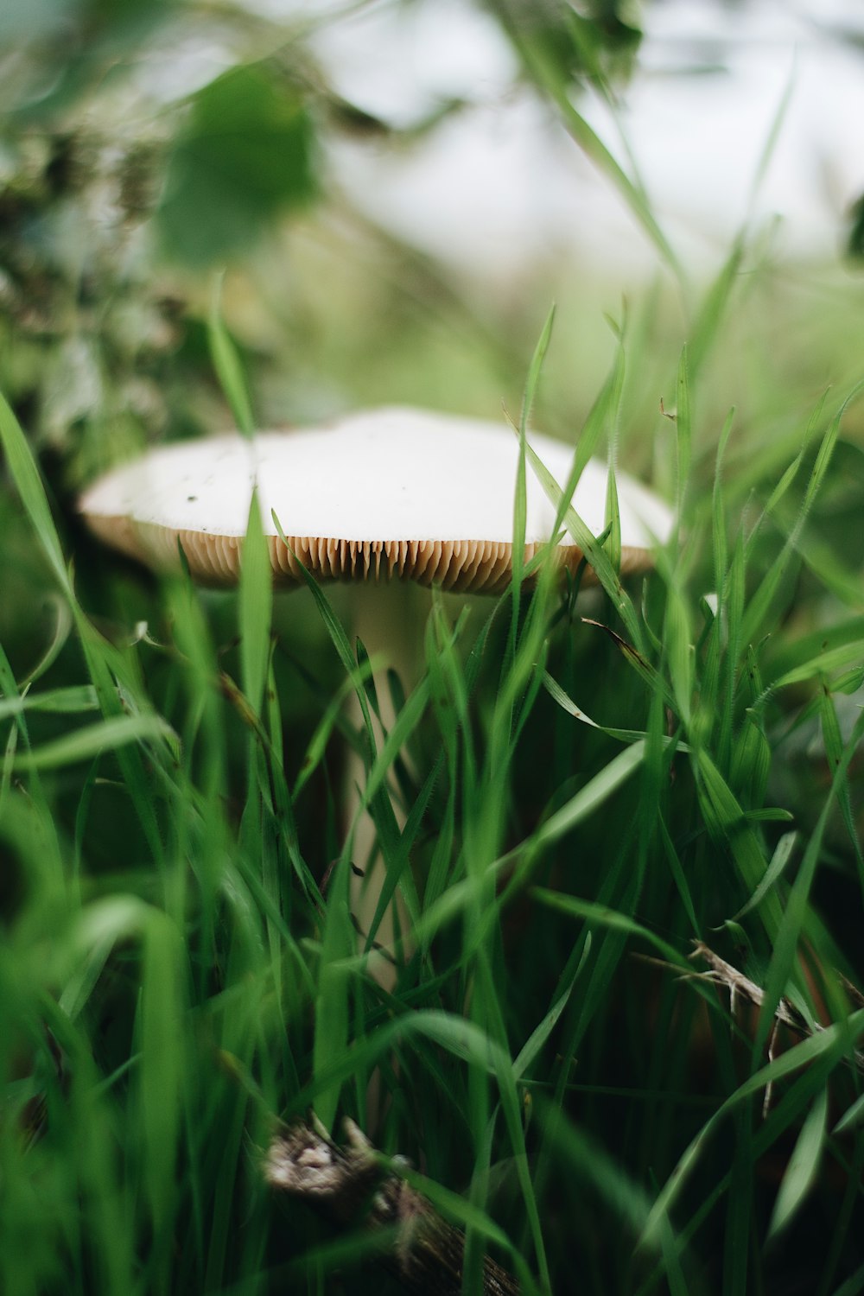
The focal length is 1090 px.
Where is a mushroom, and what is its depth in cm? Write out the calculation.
Location: (360, 500)
Edges: (80, 500), (666, 511)
Size in pixels = sqrt((666 - 80)^2 + (511 - 500)^2) = 586 px
Physical size: about 9.6 cm
Depth = focal length * physical size / size in pixels = 1090 * 9.6 / 586 = 17.9 cm
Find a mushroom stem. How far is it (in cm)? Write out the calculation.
Location: (399, 655)
Edges: (376, 977), (388, 581)
Size in pixels = sqrt((388 - 376)^2 + (977 - 581)^2) = 396 px
Physical size: about 7.5 cm
Depth = focal length * physical size / size in pixels = 1090 * 7.5 / 396 = 20.6 cm
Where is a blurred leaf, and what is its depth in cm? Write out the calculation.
Location: (235, 166)
Edges: (186, 262), (279, 80)
Size in pixels = sqrt((279 - 186)^2 + (262 - 80)^2) = 204 px
Physical size: about 4.7 cm
Depth = focal length * physical size / size in pixels = 1090 * 4.7 / 204 = 25.1 cm
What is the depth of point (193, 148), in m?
0.25
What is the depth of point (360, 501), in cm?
16.7
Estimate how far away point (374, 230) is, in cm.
33.7
